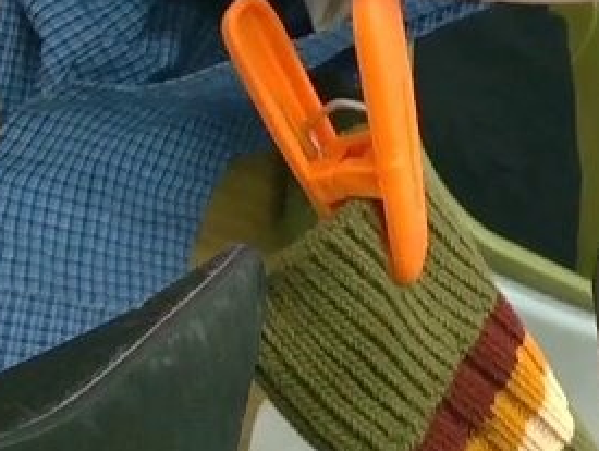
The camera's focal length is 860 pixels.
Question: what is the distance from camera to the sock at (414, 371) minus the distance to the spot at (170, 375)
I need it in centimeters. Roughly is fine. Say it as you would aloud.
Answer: five centimetres

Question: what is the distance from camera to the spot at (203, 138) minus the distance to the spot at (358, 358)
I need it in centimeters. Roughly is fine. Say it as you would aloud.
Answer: forty centimetres

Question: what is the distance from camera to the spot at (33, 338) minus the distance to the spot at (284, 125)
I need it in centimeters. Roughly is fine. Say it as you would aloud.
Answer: thirty-two centimetres

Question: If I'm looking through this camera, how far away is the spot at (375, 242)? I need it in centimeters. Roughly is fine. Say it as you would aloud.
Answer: sixteen centimetres

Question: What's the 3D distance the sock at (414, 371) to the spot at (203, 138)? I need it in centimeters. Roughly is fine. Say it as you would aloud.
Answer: forty-one centimetres

